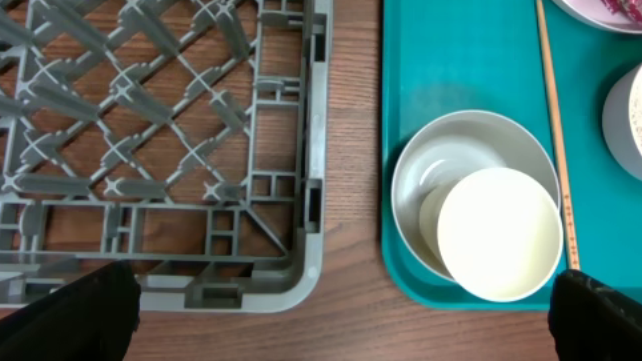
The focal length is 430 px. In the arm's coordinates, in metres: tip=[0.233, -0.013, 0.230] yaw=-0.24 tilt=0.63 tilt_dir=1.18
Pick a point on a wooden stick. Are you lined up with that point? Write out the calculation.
Wooden stick: at (572, 243)
Going straight down, the gripper lands at: (315, 238)
Gap right in the picture: about 0.208 m
Gap up in the picture: about -0.011 m
Picture right, in the arm's axes = (cos(yaw), sin(yaw)) = (cos(-0.24), sin(-0.24)) = (0.971, -0.238)
Picture up, in the arm's axes = (-sin(yaw), cos(yaw)) = (0.238, 0.971)
Move = gap right * picture right + gap up * picture up = 0.208 * (0.971, -0.238) + (-0.011) * (0.238, 0.971) = (0.199, -0.060) m
Goal = tip + move = (0.233, -0.013) + (0.199, -0.060) = (0.432, -0.073) m
Length of the move = sqrt(0.199^2 + (-0.060)^2) = 0.208 m
Lined up (within 0.02 m)? 0.208 >= 0.02, so no
